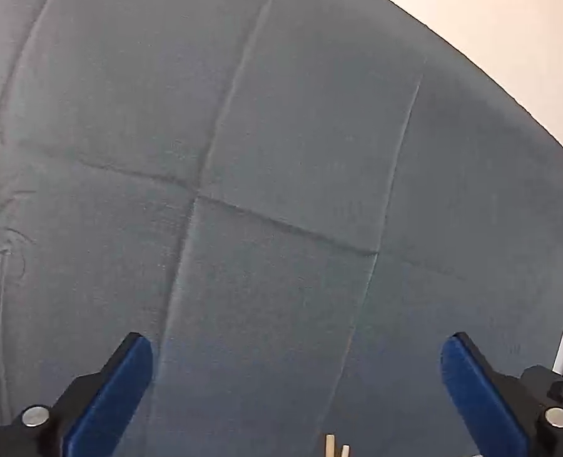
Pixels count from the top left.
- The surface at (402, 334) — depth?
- 44.5 cm
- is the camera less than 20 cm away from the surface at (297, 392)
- nope
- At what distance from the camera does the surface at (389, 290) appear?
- 43.1 cm
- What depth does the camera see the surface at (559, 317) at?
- 63.5 cm
